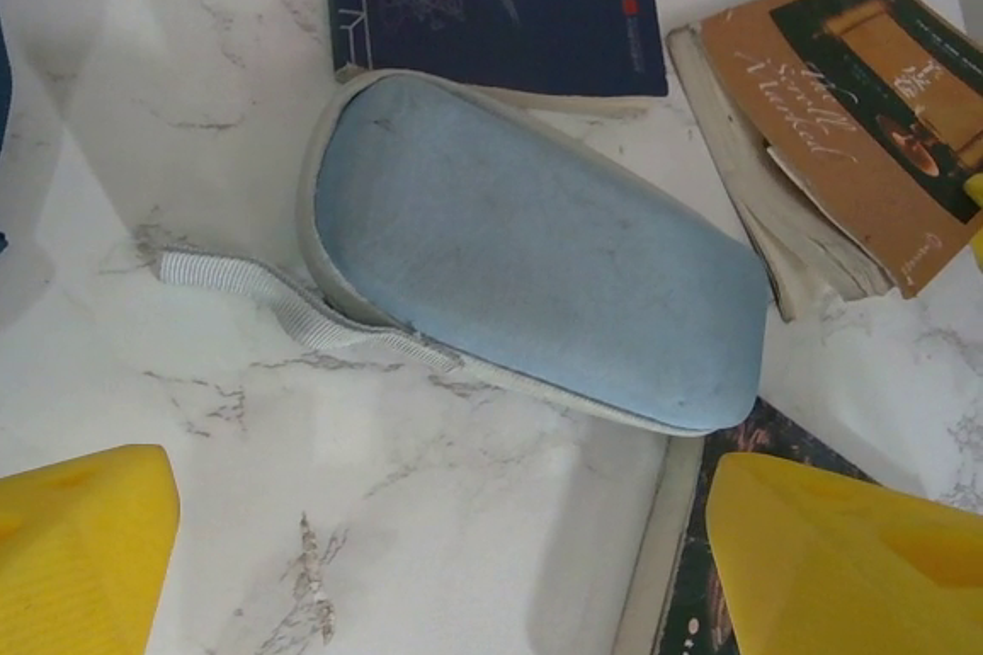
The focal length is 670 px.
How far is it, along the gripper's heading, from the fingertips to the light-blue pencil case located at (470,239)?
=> Roughly 9.9 centimetres
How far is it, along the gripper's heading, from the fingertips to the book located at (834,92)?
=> Roughly 25.3 centimetres
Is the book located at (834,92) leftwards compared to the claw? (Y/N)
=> N
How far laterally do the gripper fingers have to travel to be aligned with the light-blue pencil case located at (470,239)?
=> Right by 0.7 centimetres
